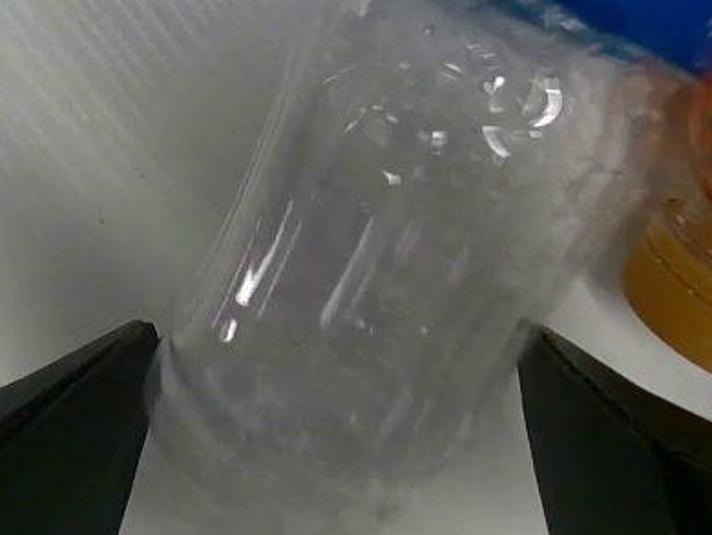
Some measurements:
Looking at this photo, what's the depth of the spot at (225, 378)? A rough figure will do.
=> Approx. 18 cm.
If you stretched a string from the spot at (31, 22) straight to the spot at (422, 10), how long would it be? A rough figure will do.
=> Approx. 8 cm.
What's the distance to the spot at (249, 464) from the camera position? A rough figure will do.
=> Approx. 19 cm.
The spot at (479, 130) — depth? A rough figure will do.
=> Approx. 15 cm.
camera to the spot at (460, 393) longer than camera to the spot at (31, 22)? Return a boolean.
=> True
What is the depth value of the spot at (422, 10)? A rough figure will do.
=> Approx. 14 cm.
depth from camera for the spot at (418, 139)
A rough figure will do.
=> Approx. 15 cm.
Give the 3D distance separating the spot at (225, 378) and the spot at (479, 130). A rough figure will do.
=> Approx. 8 cm.
